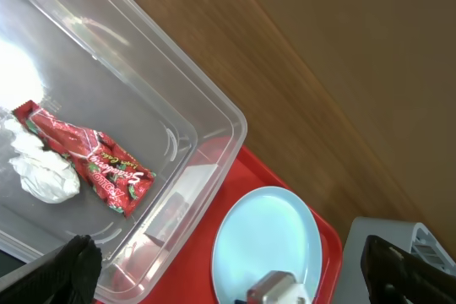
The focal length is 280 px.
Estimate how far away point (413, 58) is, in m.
0.407
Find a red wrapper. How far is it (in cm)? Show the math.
Position in the image: (87, 156)
Edges: (24, 103), (142, 199)
Apparent size = √((142 − 24)² + (199 − 103)²) = 152 px
Real size ≈ 13.6 cm
Depth = focal length × real size / apparent size = 280 × 13.6 / 152 = 25.1 cm
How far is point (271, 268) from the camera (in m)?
0.373
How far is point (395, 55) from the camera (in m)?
0.416
